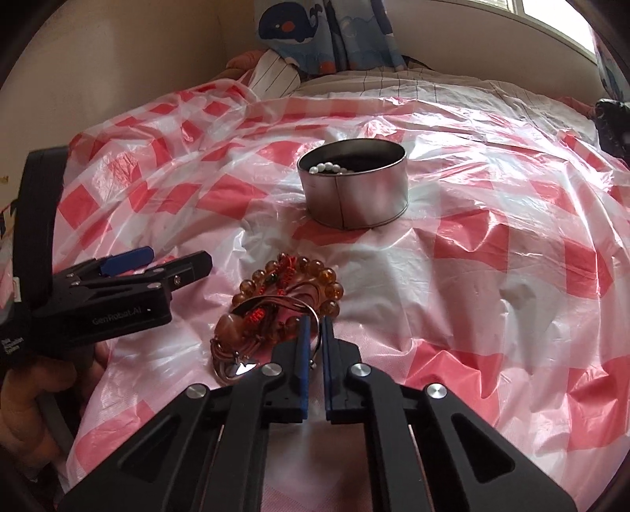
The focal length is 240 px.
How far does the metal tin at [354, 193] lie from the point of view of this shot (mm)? ~173 mm
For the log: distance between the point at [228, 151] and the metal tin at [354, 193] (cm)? ~21.5 cm
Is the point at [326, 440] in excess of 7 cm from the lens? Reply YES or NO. YES
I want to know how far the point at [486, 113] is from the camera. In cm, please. ~35.9 cm
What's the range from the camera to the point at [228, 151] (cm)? ~29.1 cm
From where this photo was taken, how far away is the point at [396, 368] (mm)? ~113 mm
